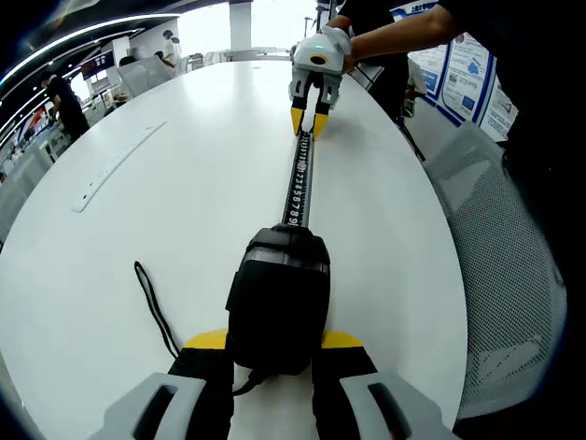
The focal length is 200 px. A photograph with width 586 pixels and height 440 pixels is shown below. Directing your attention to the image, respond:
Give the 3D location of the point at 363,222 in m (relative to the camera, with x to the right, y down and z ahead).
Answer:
(0.080, 0.002, 0.216)

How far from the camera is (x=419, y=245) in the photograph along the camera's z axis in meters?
0.205

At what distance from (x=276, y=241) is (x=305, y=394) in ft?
0.414

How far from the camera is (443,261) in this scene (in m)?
0.193

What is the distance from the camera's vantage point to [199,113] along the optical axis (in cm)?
39.0

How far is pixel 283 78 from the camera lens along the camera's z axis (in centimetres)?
65.9

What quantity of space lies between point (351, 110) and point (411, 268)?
44.1 cm

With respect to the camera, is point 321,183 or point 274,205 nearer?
point 274,205

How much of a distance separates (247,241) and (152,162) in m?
0.239

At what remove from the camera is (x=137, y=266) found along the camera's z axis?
153 mm

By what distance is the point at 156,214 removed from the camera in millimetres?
198

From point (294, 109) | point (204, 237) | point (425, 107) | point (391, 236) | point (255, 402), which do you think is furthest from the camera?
point (425, 107)

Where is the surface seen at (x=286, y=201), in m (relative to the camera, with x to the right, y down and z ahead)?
(-0.008, -0.020, 0.217)

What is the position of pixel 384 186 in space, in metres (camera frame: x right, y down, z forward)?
(0.133, -0.050, 0.263)

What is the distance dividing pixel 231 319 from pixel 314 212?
0.536 ft

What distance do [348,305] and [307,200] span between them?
12.0cm

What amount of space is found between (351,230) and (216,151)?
228 mm

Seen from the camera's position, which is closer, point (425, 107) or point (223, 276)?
point (223, 276)

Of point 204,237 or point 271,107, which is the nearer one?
point 204,237

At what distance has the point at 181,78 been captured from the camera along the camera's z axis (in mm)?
788

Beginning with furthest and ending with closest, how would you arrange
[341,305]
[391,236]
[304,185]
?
[304,185] > [391,236] > [341,305]

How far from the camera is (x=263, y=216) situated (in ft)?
0.684

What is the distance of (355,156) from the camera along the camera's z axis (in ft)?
0.993
